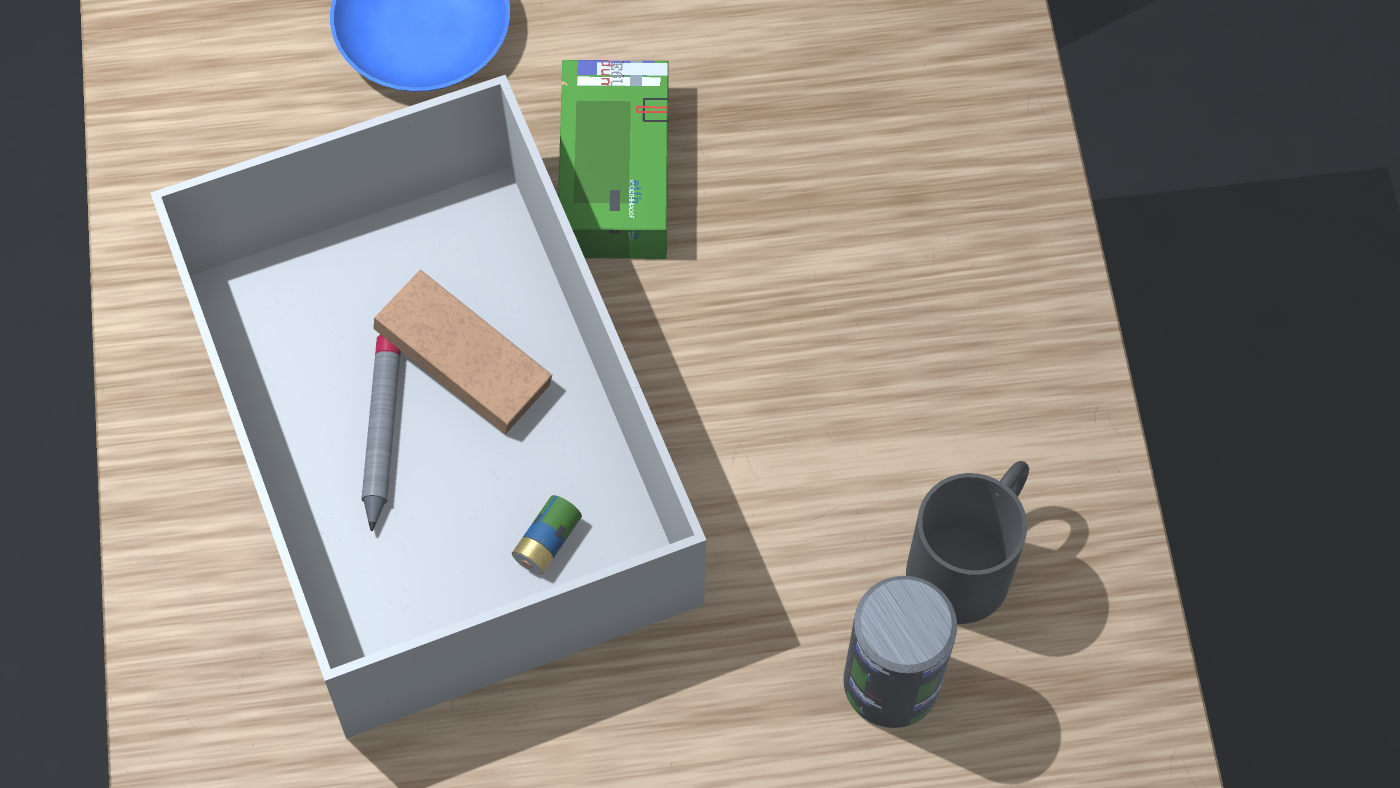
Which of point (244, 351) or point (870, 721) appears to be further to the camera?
point (244, 351)

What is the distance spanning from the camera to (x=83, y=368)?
8.628ft

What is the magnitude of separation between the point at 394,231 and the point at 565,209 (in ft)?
0.441

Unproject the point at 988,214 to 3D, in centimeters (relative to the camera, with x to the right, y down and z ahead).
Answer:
(21.4, -13.3, 192.5)

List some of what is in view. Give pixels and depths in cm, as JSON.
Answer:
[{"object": "mug", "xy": [971, 539], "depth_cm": 181.0}, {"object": "can", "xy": [899, 651], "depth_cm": 165.0}]

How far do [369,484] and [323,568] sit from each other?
0.066 meters

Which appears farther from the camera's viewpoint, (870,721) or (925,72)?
(925,72)

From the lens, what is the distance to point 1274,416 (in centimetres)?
262.1

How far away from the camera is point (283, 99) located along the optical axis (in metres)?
1.961

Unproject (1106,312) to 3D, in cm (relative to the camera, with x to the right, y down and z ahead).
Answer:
(29.6, -5.9, 189.1)

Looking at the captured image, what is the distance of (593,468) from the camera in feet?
6.009

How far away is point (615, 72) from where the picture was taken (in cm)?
192.1

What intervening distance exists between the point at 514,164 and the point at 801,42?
0.251 m

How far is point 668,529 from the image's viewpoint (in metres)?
1.789

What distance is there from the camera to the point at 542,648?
174.3cm

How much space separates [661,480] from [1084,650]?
0.315 meters

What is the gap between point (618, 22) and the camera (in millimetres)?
1993
